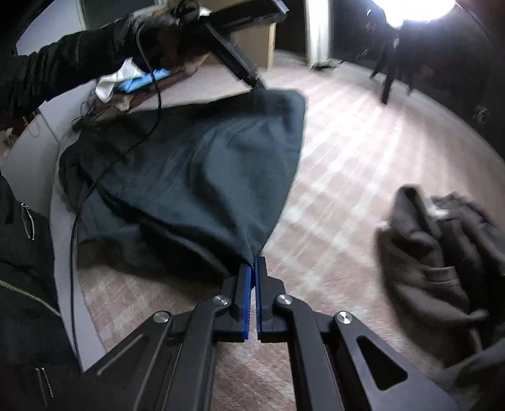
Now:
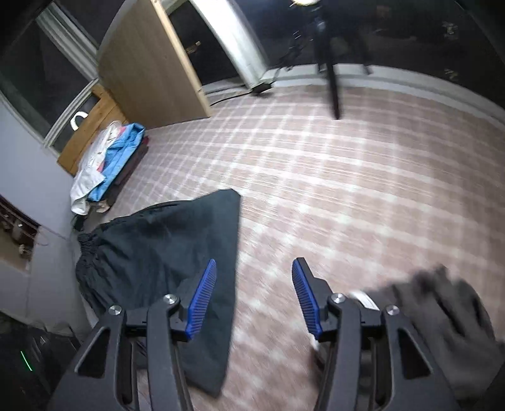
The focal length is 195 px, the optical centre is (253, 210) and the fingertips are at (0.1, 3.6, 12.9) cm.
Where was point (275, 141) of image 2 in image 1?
[324, 105]
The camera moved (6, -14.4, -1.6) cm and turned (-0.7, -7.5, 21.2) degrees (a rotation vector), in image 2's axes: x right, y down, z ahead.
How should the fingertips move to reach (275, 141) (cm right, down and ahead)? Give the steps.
In image 1: (324, 105)
Lens distortion: too large to triangulate
Depth by eye ≈ 28.4 cm
Right of the camera ≈ 3.4 cm
Down from the camera ≈ -10.6 cm
From the fingertips = (right, down, depth) - fingertips = (3.4, -10.6, 28.4) - (0.1, 3.6, 12.9) = (3.3, -14.2, 15.5) cm
Is that point where the fingertips would close? no
